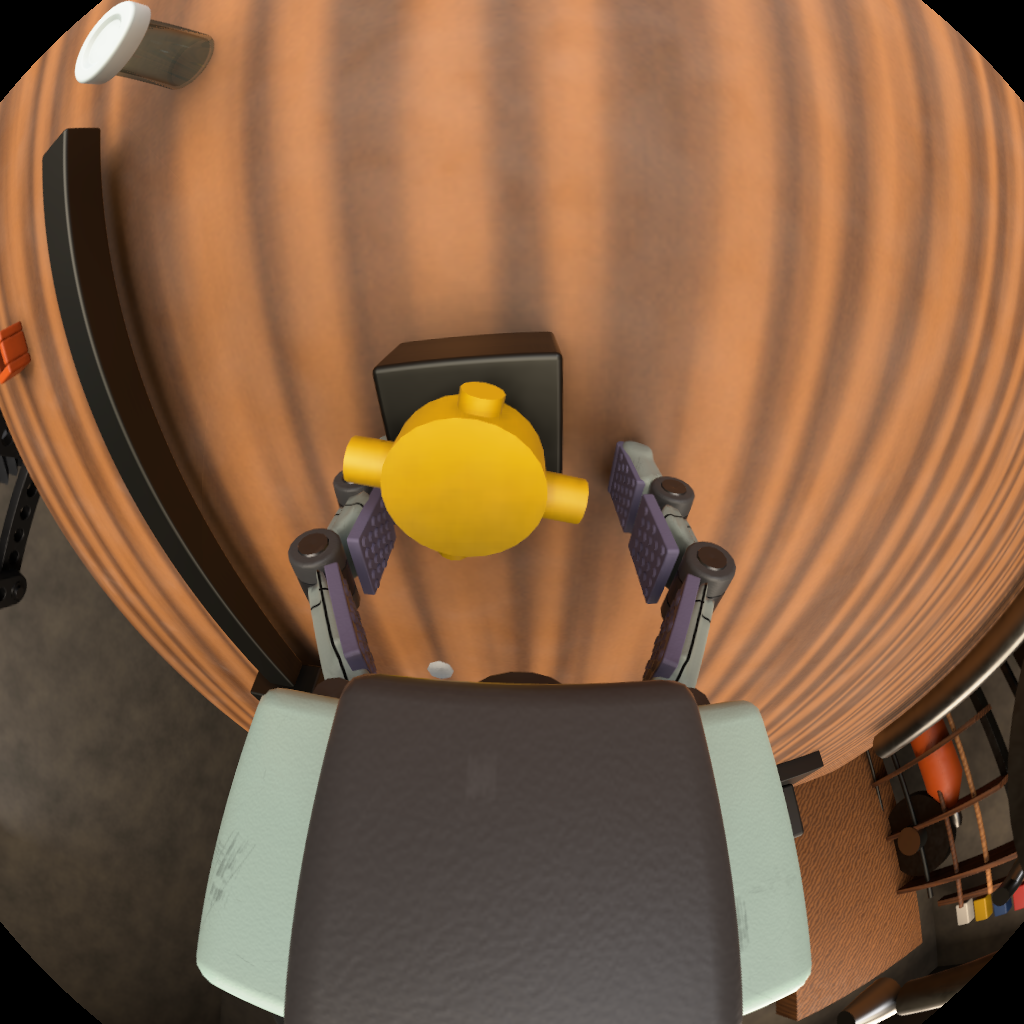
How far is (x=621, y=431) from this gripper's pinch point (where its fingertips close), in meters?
0.044

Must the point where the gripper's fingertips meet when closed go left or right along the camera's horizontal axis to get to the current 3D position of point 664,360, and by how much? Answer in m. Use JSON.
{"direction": "right", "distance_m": 0.052}

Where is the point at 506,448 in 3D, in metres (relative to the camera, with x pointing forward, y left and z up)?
(0.084, 0.001, 0.014)

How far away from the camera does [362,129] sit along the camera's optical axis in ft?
0.243

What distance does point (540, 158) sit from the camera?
8.3 centimetres

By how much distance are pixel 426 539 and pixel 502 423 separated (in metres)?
0.037

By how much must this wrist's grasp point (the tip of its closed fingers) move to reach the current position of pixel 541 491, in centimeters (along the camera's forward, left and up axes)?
(-4.8, -0.6, -0.7)

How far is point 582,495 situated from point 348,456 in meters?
0.058

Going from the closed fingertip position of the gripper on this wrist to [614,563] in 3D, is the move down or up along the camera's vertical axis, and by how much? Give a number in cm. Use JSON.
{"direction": "down", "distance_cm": 3.6}

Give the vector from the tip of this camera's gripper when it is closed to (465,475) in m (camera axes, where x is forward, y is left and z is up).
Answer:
(-0.051, 0.011, -0.003)

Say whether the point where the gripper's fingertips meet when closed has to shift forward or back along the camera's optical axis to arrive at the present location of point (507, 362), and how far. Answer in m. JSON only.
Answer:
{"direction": "back", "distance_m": 0.043}

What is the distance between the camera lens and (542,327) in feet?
0.387

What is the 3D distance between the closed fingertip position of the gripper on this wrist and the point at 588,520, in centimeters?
4.5

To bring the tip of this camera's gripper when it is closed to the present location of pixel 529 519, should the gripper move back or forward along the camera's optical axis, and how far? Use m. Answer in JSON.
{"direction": "back", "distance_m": 0.043}

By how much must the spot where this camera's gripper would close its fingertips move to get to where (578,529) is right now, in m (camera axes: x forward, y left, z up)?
(0.031, -0.028, -0.019)

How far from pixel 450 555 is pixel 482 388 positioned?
47 mm

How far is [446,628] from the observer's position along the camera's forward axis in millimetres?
218

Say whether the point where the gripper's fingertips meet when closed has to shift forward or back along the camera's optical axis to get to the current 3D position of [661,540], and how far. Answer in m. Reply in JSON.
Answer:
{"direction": "back", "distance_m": 0.039}

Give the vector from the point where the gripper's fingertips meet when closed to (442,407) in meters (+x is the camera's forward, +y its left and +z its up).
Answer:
(-0.054, 0.016, 0.012)

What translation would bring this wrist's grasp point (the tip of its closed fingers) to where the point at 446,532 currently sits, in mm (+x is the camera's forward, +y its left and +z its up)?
(-40, 18, -17)
